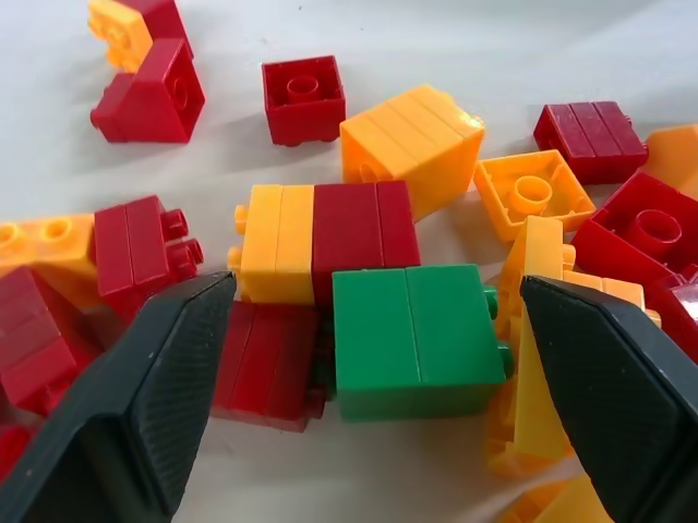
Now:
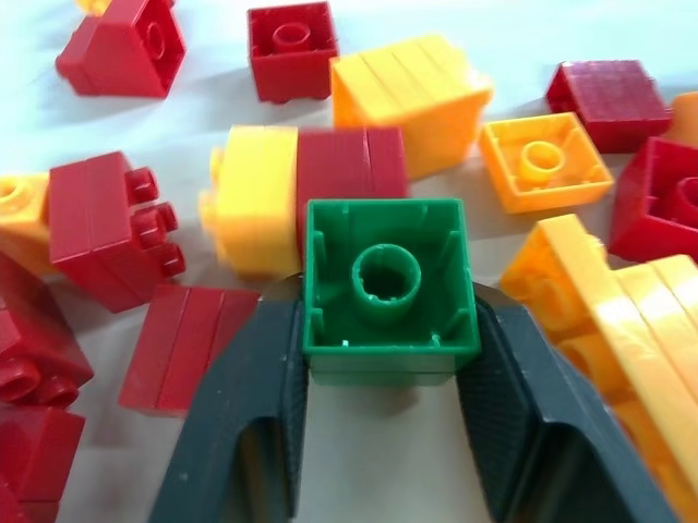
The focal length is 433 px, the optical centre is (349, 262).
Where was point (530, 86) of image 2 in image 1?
[519, 124]
